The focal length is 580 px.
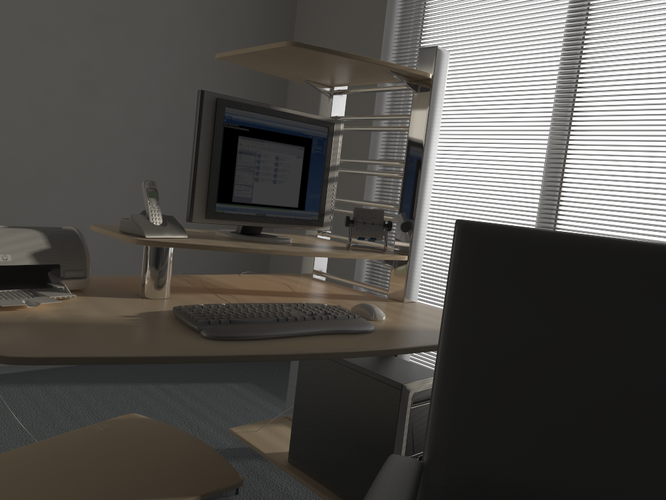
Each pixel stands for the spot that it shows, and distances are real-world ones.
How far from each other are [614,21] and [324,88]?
124 centimetres

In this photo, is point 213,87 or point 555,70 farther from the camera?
point 213,87

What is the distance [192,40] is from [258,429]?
221 centimetres

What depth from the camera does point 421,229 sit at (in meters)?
1.92

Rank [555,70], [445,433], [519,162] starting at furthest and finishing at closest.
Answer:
[519,162] → [555,70] → [445,433]

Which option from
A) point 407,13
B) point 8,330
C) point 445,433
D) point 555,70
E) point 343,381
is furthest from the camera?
point 407,13

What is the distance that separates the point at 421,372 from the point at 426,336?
0.31 metres

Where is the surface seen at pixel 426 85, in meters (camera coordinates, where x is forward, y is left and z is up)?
(1.86, -0.30, 0.53)

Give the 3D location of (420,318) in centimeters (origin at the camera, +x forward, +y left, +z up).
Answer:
(169, -26, -20)

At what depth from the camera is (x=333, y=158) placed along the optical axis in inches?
76.1

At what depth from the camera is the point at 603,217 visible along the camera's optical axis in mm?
2466

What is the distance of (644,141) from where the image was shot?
2.23 metres

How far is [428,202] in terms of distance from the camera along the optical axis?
192 cm

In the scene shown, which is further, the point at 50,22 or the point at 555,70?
the point at 50,22

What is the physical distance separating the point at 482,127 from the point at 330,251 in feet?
5.01

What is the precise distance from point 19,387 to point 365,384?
1.86 meters

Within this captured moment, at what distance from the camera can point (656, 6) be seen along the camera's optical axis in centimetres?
224

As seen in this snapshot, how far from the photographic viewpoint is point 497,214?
2837mm

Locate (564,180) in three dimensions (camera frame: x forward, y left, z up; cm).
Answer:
(259, -104, 31)

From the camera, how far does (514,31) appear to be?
2685mm

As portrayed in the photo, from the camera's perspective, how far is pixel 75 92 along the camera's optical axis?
2886mm

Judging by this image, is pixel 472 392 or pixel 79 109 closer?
pixel 472 392

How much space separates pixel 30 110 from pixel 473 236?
8.53 ft
